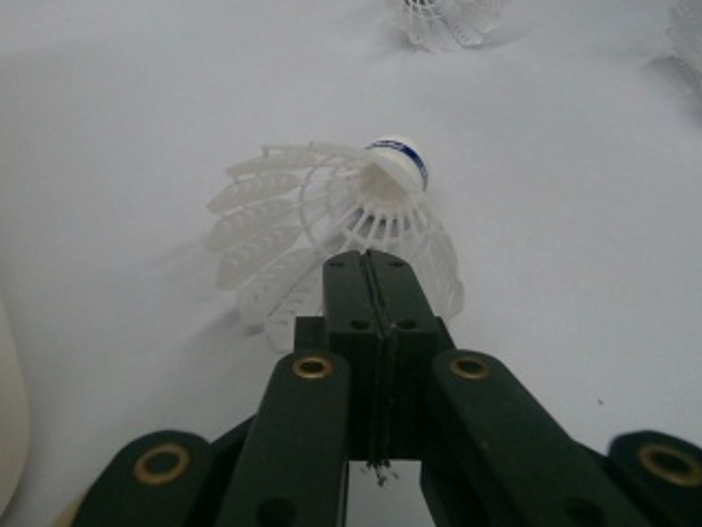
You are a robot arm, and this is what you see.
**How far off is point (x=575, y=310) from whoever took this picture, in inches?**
Roughly 6in from the viewpoint.

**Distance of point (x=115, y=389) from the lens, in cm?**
12cm or so.

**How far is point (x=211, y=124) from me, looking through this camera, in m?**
About 0.20m.

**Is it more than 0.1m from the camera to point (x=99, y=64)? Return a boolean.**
True

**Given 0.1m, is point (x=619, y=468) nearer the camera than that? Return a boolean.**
True

